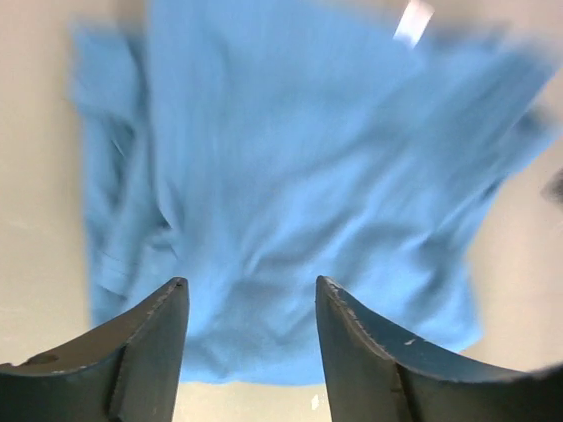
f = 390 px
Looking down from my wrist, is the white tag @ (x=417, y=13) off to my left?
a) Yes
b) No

b

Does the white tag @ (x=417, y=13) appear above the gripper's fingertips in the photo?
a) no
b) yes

b

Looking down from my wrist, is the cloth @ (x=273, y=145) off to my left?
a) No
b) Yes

a

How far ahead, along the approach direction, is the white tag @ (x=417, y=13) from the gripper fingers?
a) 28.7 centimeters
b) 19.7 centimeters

b

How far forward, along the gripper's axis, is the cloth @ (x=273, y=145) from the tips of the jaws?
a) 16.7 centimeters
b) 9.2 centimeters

b

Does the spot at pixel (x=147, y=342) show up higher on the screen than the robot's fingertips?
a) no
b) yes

a

